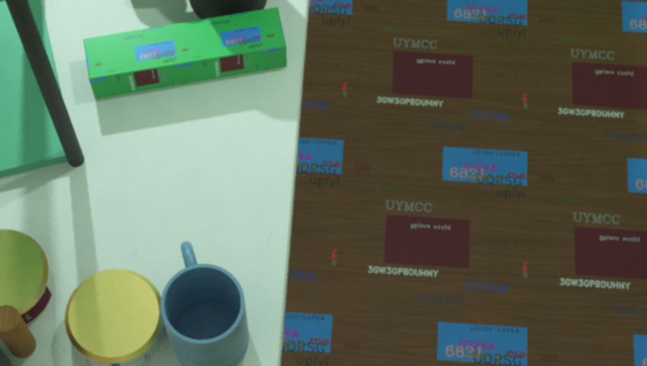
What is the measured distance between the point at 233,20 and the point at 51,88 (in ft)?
0.732

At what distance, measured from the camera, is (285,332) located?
1943 millimetres

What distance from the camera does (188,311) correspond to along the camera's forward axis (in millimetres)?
1152

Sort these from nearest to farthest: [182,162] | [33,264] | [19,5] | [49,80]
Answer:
[19,5], [49,80], [33,264], [182,162]

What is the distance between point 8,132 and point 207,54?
197 millimetres

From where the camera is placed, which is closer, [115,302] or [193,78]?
[115,302]

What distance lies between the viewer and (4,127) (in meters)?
1.212

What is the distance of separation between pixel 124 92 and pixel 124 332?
0.249 meters

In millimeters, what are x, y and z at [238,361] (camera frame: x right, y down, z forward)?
(-73, 155, 1133)

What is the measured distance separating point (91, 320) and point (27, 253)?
3.34 inches

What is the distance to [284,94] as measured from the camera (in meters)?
1.245

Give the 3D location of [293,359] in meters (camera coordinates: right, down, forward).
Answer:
(-0.044, 0.259, 1.926)

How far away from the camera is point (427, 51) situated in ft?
7.023

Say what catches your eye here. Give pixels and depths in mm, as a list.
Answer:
- cylinder (16, 332): 1079 mm
- mug (204, 314): 1151 mm

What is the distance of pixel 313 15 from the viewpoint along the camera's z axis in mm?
2165

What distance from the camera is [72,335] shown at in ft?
3.641

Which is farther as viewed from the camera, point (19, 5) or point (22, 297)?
point (22, 297)

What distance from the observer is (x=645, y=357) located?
1.935 meters
